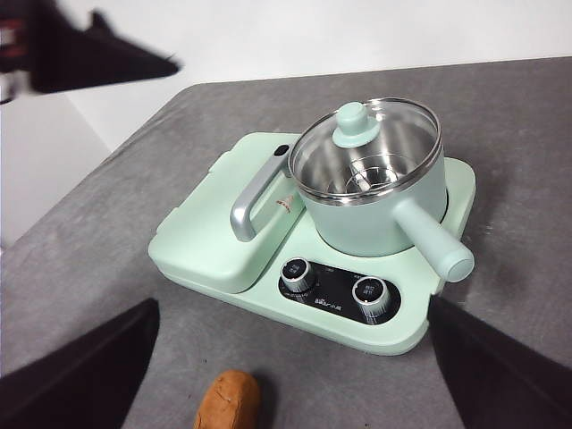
Prompt: To tap the small mint-green knob seen at (358,129) on the edge farthest from the gripper, which edge should the gripper aim for, left or right as seen by the camera?
Response: Right

Prompt: Pushing the lid seen at (372,147) leftward: does that bring it nearer the image centre?
Response: Yes

Prompt: With the camera turning leftward, would whatever is at the centre of the current view leave the shot later or earlier than the lid seen at (372,147)?
Response: Later

